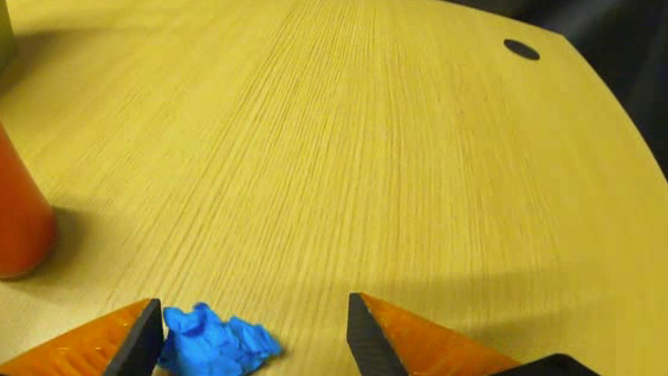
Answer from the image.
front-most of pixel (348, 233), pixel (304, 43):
Pixel (348, 233)
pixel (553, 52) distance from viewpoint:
52 cm
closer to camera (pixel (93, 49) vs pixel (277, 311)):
Pixel (277, 311)
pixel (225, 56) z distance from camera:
35 cm
